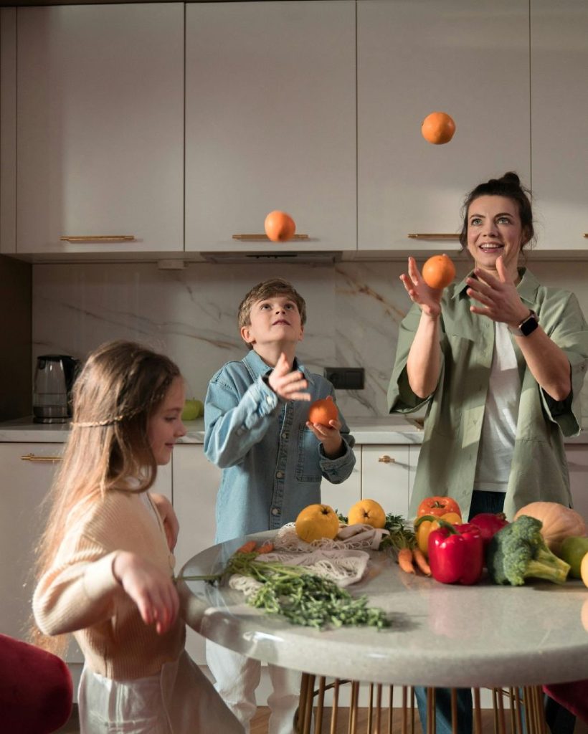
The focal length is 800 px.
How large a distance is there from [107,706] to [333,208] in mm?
2154

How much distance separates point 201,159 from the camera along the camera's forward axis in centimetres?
301

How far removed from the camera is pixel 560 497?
6.28 feet

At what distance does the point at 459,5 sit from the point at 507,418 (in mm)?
1797

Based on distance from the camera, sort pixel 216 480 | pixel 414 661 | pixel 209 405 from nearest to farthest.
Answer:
pixel 414 661
pixel 209 405
pixel 216 480

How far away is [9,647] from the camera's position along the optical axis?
135 centimetres

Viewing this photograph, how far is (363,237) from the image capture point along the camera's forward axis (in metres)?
2.99

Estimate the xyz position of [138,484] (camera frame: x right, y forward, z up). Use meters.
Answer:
(-0.26, 1.32, -0.20)

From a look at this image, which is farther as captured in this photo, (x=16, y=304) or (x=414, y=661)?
(x=16, y=304)

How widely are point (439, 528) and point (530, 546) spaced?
0.14 metres

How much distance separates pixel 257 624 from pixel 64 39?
2656 millimetres

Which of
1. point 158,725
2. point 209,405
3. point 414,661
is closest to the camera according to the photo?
point 414,661

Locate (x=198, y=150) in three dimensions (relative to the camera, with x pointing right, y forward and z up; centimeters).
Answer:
(-36, 301, 82)

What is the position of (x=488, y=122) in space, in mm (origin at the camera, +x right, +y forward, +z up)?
(724, 2961, 910)

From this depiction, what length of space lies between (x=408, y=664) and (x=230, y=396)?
39.9 inches

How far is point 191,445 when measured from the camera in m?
2.78

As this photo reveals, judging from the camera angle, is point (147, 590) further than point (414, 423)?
No

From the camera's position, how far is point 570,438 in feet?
8.78

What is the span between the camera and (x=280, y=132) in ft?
9.82

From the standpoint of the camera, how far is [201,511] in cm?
280

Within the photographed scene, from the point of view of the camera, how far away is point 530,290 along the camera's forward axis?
6.53 feet

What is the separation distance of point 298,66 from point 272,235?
1340mm

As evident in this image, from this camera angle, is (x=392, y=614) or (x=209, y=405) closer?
(x=392, y=614)
